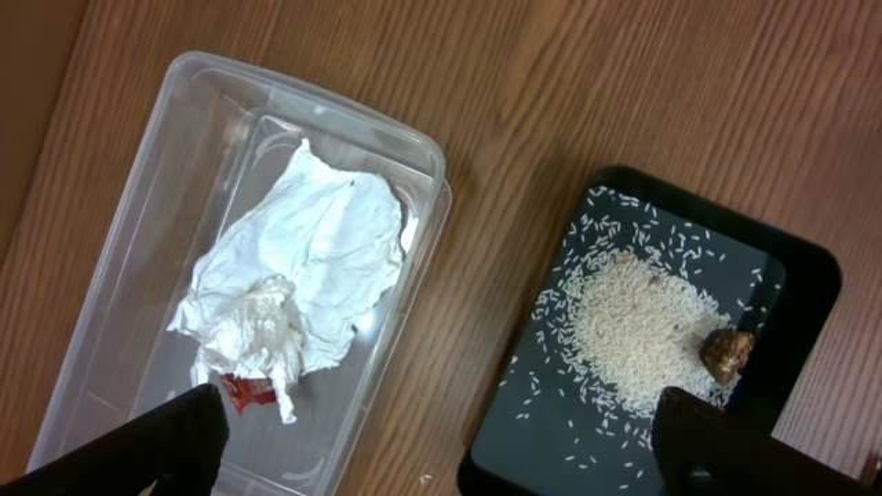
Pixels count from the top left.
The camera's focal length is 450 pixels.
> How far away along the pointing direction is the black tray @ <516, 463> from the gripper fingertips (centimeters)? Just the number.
18.6
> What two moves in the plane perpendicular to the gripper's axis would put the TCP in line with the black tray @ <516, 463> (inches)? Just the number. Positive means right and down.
(2.5, 9.5)
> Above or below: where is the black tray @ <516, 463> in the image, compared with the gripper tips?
below
